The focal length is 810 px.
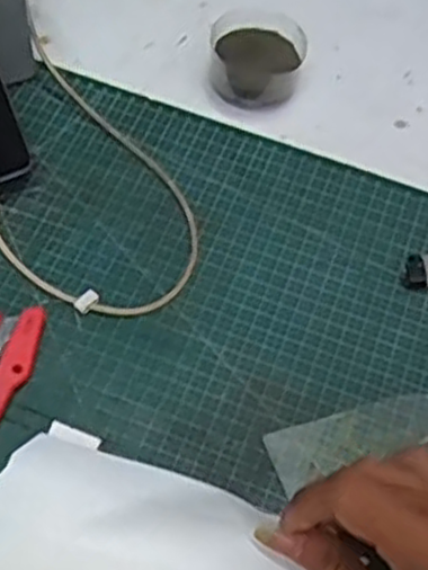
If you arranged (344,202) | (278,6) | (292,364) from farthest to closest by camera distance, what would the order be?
(278,6), (344,202), (292,364)

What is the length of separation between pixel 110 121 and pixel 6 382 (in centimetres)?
20.0

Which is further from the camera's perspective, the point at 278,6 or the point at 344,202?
the point at 278,6

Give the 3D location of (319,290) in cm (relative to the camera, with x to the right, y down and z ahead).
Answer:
(6.2, 0.4, 48.1)

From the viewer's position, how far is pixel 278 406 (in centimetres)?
43.8

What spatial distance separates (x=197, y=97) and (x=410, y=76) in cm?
15.4

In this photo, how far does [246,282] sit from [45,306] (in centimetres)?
11.6

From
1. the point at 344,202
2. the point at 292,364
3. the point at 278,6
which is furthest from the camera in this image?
the point at 278,6

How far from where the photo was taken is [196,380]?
0.441 metres

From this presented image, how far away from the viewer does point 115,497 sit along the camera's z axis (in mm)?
352

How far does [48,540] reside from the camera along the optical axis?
347mm

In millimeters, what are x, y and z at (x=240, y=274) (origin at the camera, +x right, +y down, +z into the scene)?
(16, -6, 483)

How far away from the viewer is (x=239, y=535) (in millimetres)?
354

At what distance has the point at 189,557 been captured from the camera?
13.78 inches

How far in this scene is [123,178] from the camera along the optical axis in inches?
20.38

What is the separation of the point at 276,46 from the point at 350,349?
8.80 inches

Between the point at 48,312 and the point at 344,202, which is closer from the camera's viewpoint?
the point at 48,312

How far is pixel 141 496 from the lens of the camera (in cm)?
35.1

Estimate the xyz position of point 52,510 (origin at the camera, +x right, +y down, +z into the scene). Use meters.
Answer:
(-0.071, 0.099, 0.349)

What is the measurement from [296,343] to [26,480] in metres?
0.178

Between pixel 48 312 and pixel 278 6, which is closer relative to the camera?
pixel 48 312

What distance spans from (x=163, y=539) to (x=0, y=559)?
0.071m

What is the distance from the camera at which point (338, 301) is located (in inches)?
18.85
